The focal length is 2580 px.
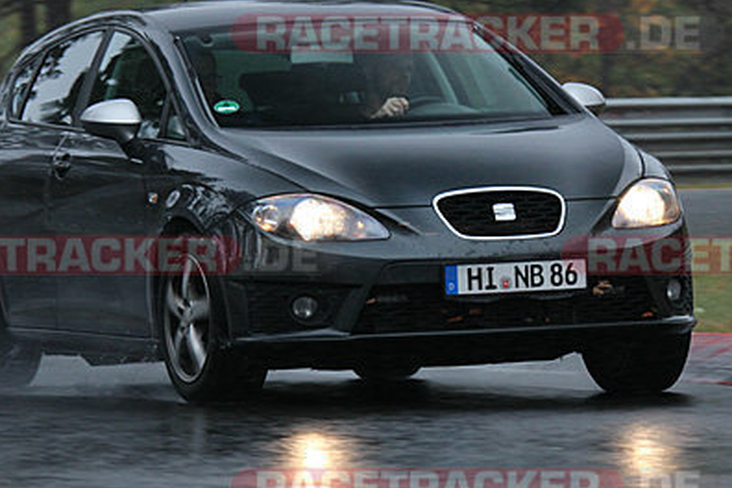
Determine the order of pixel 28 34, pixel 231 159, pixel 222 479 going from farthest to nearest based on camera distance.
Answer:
1. pixel 28 34
2. pixel 231 159
3. pixel 222 479

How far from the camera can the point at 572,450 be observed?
9.78 metres

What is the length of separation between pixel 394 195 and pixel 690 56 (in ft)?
126

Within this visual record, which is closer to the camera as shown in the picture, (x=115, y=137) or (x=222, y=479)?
(x=222, y=479)

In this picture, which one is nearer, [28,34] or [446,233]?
[446,233]

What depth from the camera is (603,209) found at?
10928 millimetres

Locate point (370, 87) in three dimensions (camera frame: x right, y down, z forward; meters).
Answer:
(0.02, -0.71, 11.77)

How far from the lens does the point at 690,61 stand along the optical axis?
48.2 m

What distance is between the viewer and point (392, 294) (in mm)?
10643

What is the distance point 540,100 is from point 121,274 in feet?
6.97

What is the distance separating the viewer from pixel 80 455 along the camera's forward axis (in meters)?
9.98

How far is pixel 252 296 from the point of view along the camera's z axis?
10.7m

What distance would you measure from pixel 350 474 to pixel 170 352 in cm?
225

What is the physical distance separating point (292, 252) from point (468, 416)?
1038mm

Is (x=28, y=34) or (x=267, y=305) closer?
(x=267, y=305)

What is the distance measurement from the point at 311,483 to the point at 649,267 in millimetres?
2546

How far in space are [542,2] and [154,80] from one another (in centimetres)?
2588

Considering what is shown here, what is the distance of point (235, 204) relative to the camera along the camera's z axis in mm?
10842

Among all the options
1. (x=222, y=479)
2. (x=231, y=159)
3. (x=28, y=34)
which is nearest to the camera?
(x=222, y=479)

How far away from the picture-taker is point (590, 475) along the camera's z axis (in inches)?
358

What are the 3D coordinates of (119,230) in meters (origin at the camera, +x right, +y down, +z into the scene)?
(-1.12, -0.06, 11.79)

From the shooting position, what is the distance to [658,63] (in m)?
49.0

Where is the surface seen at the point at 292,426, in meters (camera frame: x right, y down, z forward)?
(-0.30, 0.75, 10.62)
